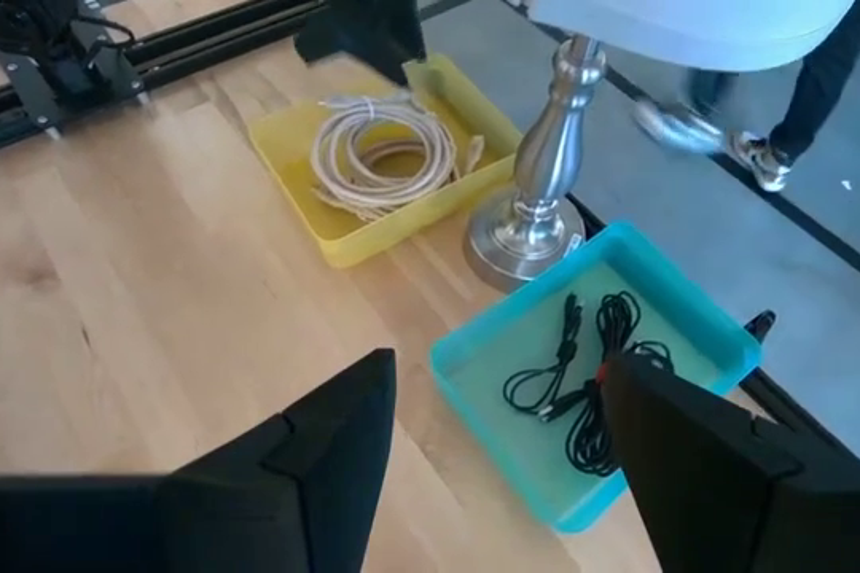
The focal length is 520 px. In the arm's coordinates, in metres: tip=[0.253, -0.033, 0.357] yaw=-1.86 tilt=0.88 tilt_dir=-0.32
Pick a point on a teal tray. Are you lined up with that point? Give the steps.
Teal tray: at (507, 343)
Going straight down, the gripper lands at: (448, 529)
Offset right in the image ≈ 0.056 m
Offset up in the image ≈ 0.171 m
Image right, in the arm's axes = (cos(yaw), sin(yaw)) = (cos(-1.86), sin(-1.86)) = (-0.285, -0.958)
Image up, in the arm's axes = (-sin(yaw), cos(yaw)) = (0.958, -0.285)
Move = offset right × image right + offset up × image up = 0.056 × (-0.285, -0.958) + 0.171 × (0.958, -0.285) = (0.148, -0.102) m
Target = tip + move = (0.253, -0.033) + (0.148, -0.102) = (0.401, -0.135) m
Distance to move = √(0.148² + (-0.102)²) = 0.180 m
Lined up (within 0.02 m)? 0.180 ≥ 0.02, so no
